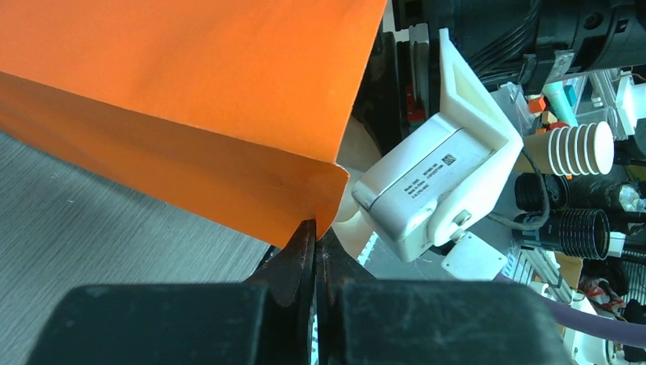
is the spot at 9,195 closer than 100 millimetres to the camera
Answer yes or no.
no
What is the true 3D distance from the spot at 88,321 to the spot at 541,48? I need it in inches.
6.6
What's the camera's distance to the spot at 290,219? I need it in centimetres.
14.3
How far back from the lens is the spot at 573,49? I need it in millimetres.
138
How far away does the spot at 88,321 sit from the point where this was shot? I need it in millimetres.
31
